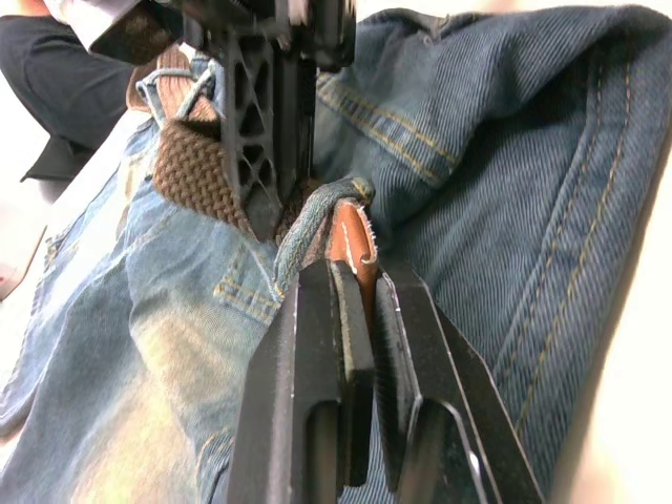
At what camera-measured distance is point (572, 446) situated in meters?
0.09

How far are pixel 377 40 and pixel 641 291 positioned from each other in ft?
0.49

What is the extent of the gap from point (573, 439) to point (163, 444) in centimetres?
16.4

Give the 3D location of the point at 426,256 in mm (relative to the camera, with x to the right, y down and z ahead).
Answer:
(31, 2, 141)

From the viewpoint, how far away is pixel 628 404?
0.09 meters

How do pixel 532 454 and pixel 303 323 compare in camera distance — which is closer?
pixel 303 323

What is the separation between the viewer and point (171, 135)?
0.17 metres

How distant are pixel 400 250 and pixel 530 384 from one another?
2.50 inches

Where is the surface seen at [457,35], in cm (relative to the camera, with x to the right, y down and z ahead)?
(4.4, -7.8, 14.9)

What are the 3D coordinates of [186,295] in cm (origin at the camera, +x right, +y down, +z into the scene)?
(-7.8, 2.3, 21.5)

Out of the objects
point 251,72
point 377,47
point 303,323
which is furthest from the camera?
point 377,47

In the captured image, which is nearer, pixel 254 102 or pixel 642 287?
pixel 642 287

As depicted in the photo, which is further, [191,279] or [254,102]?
[191,279]

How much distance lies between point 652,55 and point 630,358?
9.0 centimetres

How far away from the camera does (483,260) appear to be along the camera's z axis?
0.13 metres

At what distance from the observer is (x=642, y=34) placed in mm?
121

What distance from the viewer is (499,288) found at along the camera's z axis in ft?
0.39

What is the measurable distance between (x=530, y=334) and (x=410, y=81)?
0.338 feet

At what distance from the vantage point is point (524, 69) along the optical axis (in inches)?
4.98

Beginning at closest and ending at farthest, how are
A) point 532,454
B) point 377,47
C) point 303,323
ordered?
point 303,323 < point 532,454 < point 377,47

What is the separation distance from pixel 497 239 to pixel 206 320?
13.6 cm

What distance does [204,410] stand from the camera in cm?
16.5

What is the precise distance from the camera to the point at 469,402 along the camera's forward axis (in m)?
0.06
